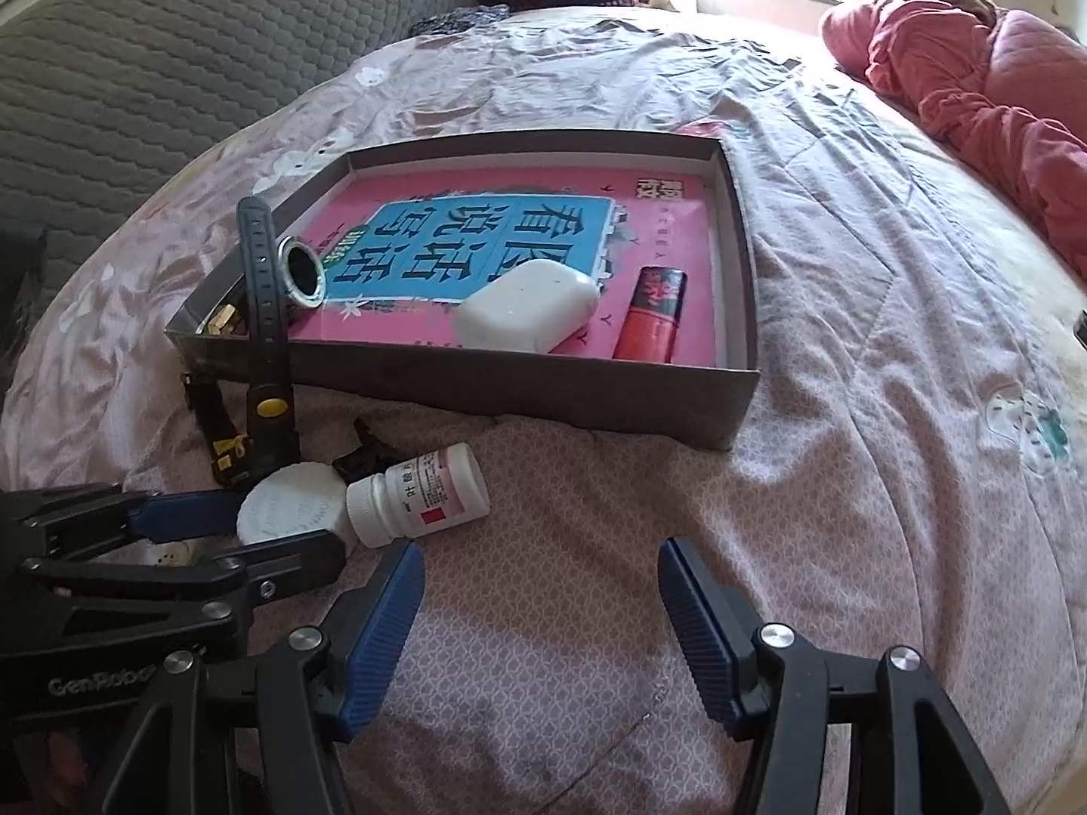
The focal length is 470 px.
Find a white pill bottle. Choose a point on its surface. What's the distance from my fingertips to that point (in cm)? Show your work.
Where the fingertips would meet: at (547, 553), depth ≈ 12.9 cm
White pill bottle: at (425, 495), depth ≈ 14.7 cm
Ahead = object depth - fingertip depth = 14.7 - 12.9 = 1.8 cm
Right of the fingertips ≈ -4.0 cm
Down from the fingertips ≈ -1.4 cm
Total distance = sqrt(ahead^2 + right^2 + down^2) = sqrt(1.8^2 + (-4.0)^2 + (-1.4)^2) = 4.6 cm
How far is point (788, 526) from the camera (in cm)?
13.9
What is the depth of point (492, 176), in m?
0.30
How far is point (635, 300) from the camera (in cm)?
19.0
